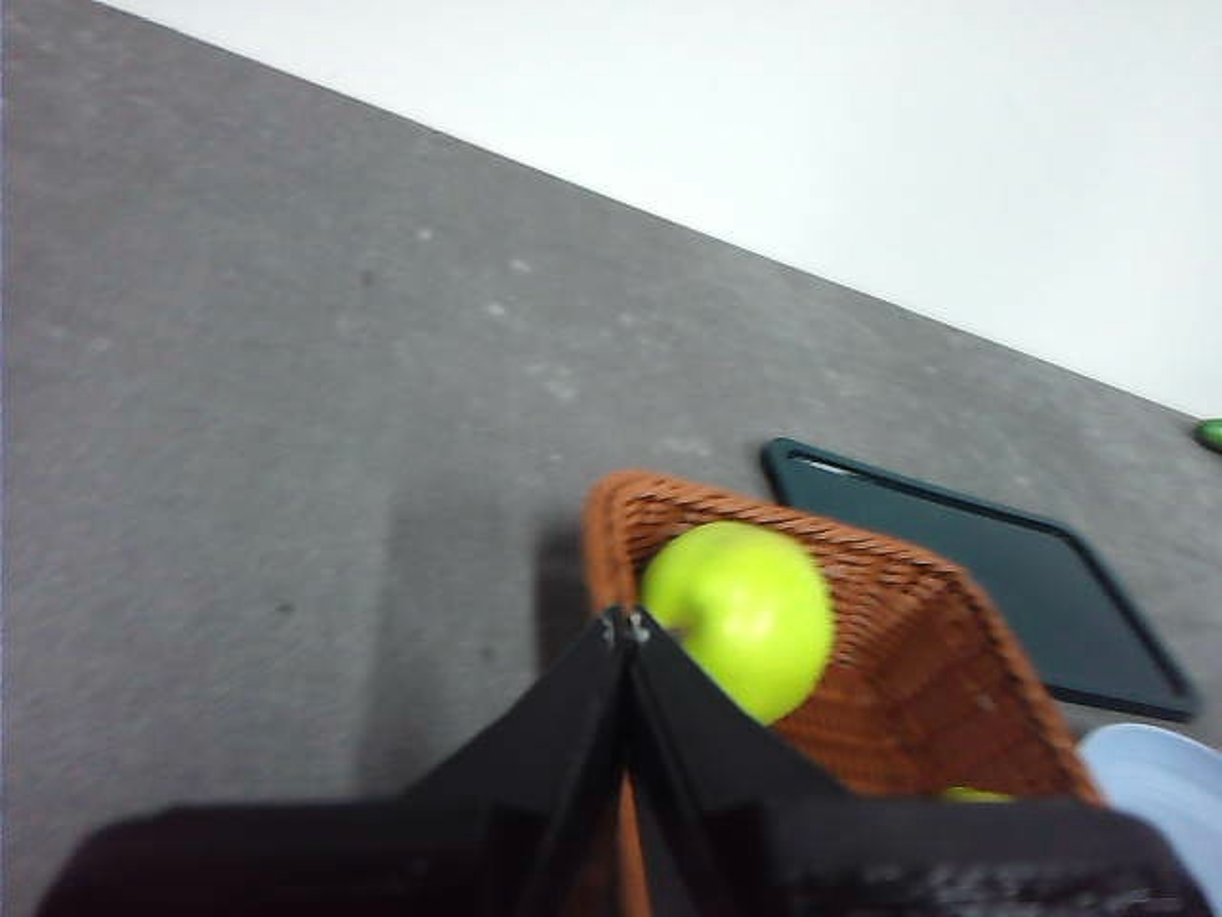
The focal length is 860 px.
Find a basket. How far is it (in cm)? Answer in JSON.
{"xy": [898, 652], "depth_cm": 39.0}
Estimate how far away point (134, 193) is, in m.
0.460
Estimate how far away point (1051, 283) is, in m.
0.897
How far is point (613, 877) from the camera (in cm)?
21.4
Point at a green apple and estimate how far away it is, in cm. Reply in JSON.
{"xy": [743, 616], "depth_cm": 28.0}
